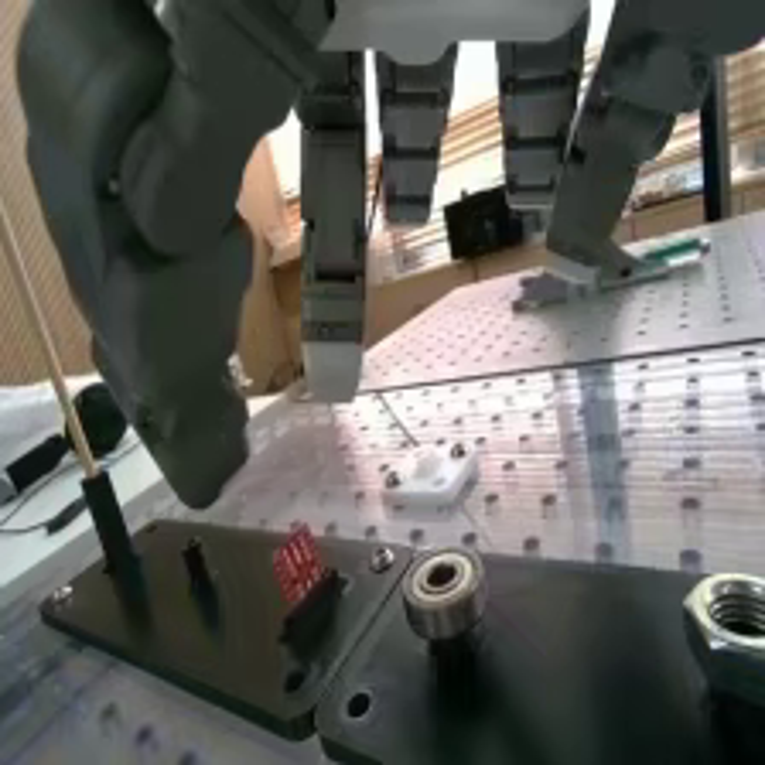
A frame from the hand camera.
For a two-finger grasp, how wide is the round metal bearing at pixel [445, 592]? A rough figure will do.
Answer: 2 cm
